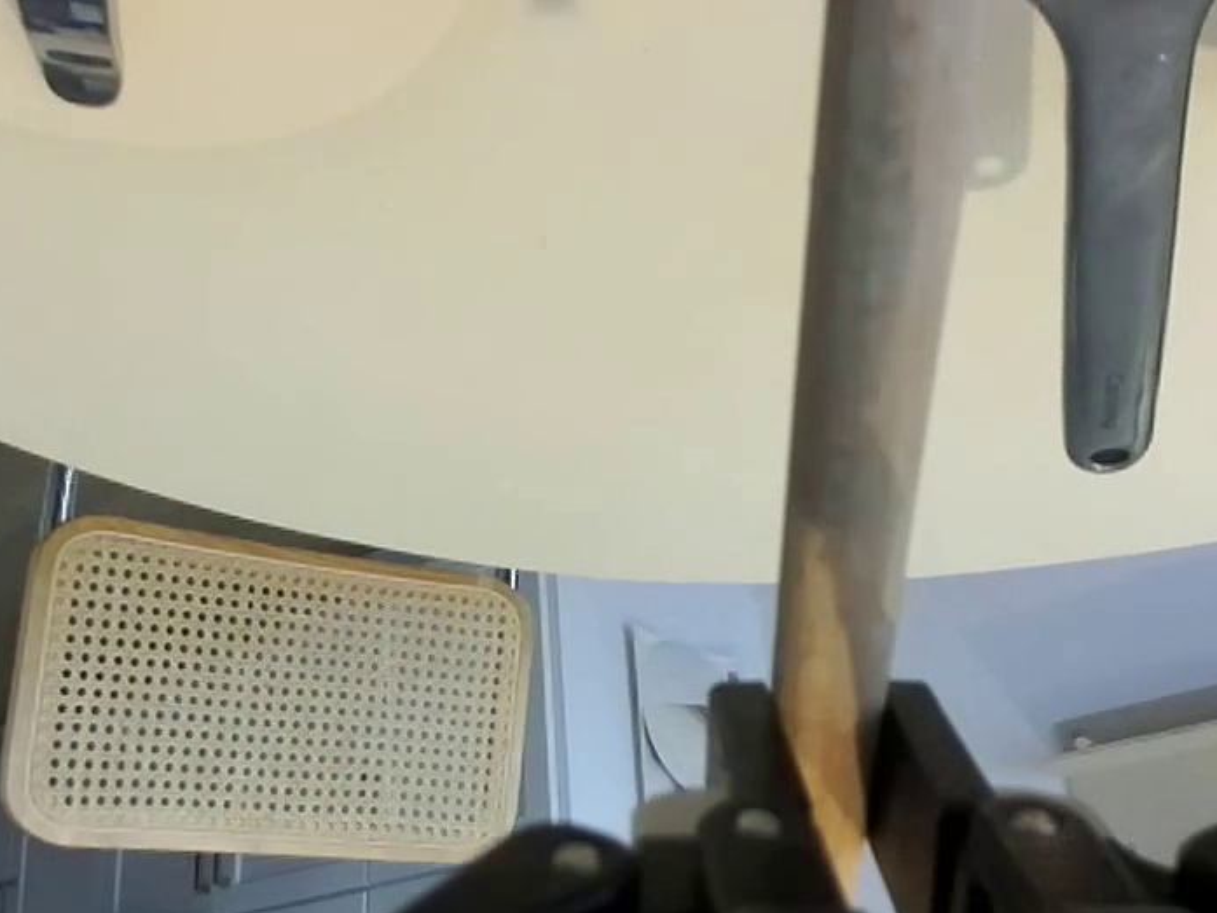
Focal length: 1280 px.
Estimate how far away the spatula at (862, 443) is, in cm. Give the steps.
True span: about 1.4 cm
Edge pixels: (792, 437), (924, 450)
Span in pixels = sqrt((924 - 792)^2 + (450 - 437)^2) = 133 px
Depth = focal length * true span / span in pixels = 1280 * 1.4 / 133 = 13.5 cm
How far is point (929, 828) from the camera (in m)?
0.137
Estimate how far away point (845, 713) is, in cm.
15.4
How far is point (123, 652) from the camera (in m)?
1.054
